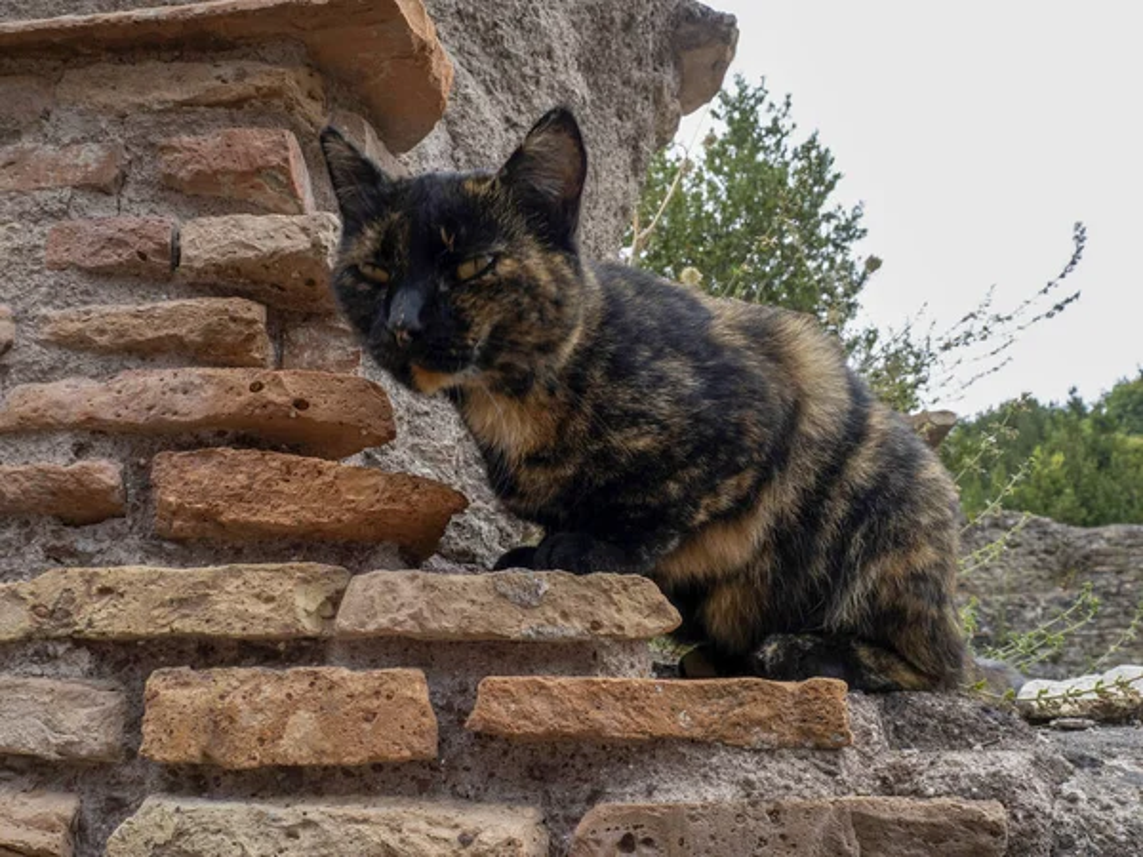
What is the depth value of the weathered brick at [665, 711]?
About 955 mm
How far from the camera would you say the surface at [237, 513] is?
About 1013 mm
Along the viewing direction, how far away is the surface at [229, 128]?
About 1107 mm
